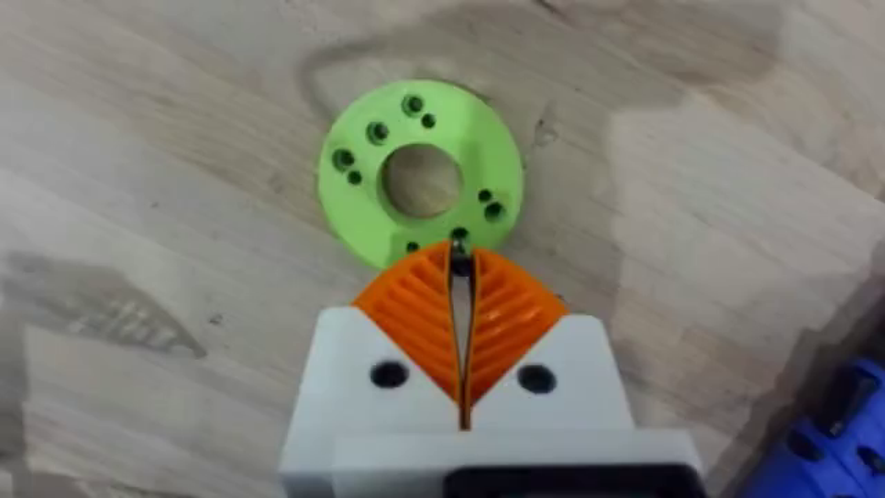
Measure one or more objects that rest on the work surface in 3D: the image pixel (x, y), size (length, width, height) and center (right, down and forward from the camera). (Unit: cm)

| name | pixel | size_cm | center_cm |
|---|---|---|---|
| green ring-shaped disc | [385, 119] | [8.7, 7.5, 2.1] | [-1.0, -3.6, 22.7] |

